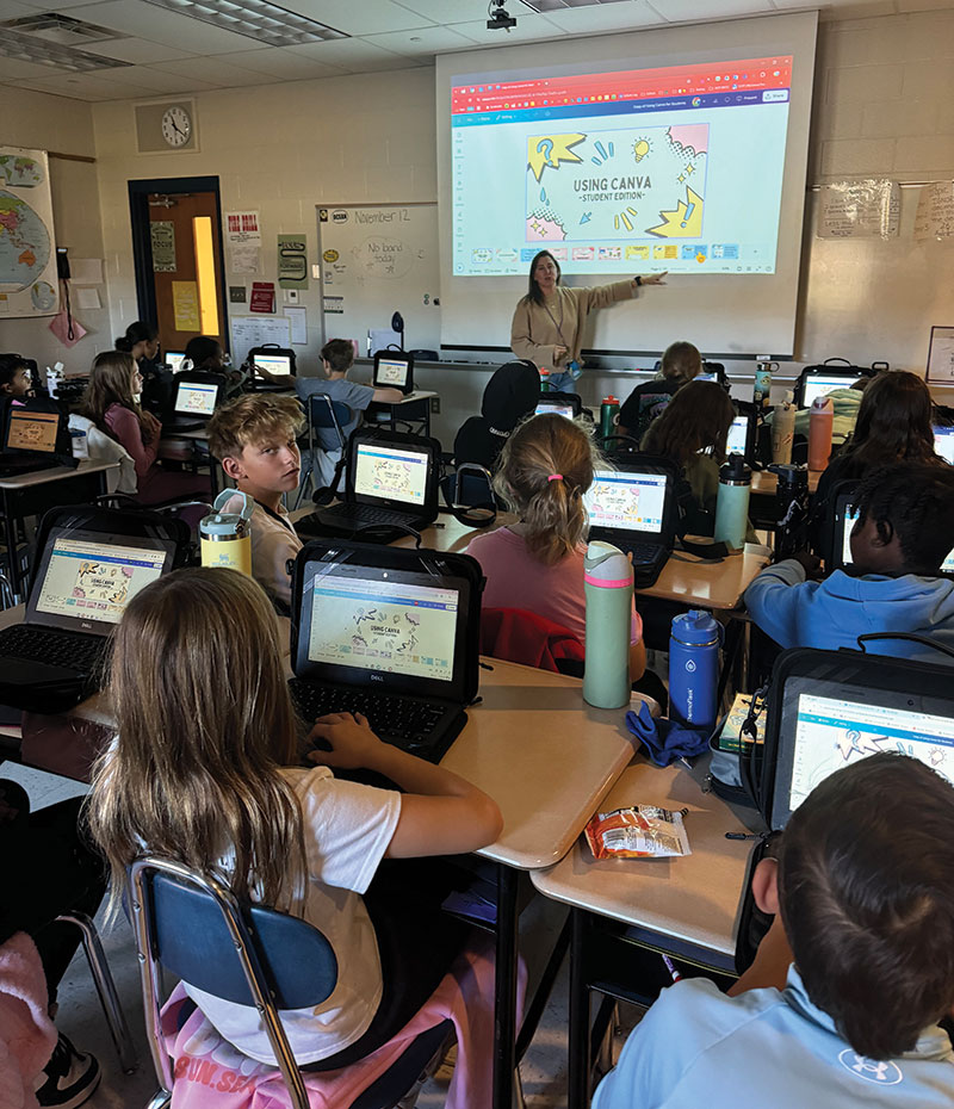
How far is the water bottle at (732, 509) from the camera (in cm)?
280.9
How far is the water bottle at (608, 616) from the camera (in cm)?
160.4
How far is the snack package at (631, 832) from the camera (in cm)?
130.5
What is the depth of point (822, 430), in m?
3.982
